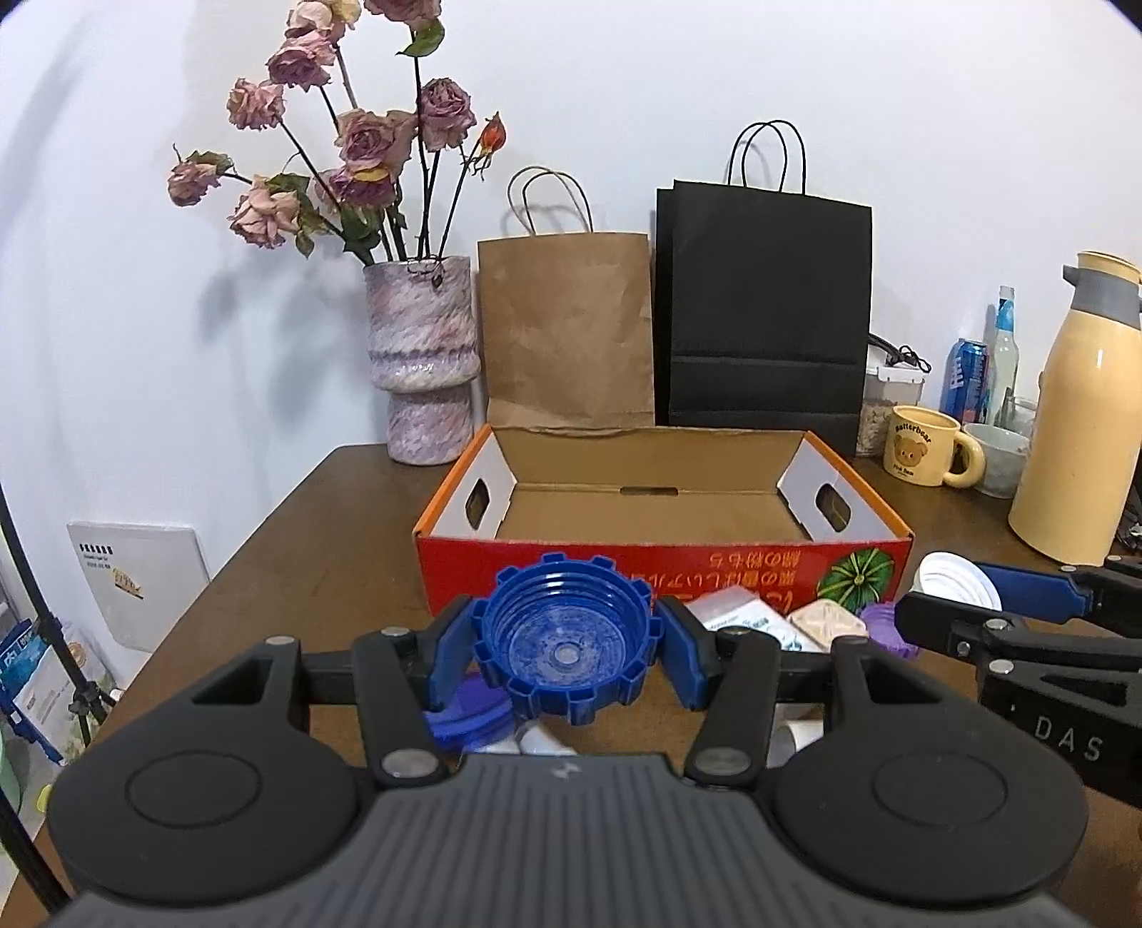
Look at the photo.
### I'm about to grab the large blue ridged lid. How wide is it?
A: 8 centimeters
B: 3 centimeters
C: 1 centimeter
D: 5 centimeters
D

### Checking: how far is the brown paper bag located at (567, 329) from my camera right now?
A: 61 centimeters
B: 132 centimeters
A

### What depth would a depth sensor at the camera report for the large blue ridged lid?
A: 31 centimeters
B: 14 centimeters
B

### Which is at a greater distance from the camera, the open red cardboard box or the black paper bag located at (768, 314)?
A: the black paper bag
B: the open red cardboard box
A

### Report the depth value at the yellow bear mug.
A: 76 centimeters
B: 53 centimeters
B

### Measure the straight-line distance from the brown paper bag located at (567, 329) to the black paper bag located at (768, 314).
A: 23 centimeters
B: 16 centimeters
A

